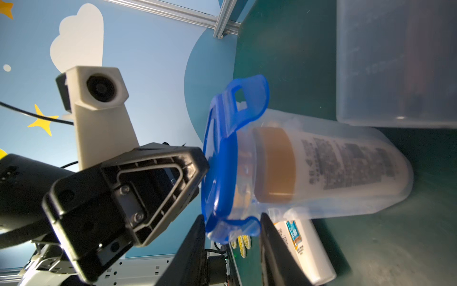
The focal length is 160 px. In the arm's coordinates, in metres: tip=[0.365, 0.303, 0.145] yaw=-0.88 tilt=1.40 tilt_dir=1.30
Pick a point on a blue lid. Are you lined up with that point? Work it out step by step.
Blue lid: at (224, 120)
Spot straight below the gripper: (390, 225)
Offset right in the image ≈ 0.034 m, after correcting for the viewing angle (in raw pixels, the point is left of the landing spot)
Offset up in the image ≈ 0.046 m
Image right, in the arm's axes = (cos(yaw), sin(yaw)) = (cos(-0.88), sin(-0.88)) = (0.637, -0.771)
Image up, in the arm's axes = (-sin(yaw), cos(yaw)) = (0.771, 0.637)
Move = offset right × image right + offset up × image up = 0.034 × (0.637, -0.771) + 0.046 × (0.771, 0.637) = (0.057, 0.003) m
Goal = tip + move = (0.365, 0.303) + (0.057, 0.003) = (0.422, 0.306) m
Length of the move = √(0.057² + 0.003²) = 0.057 m
Lined up (within 0.02 m)? 0.057 ≥ 0.02, so no
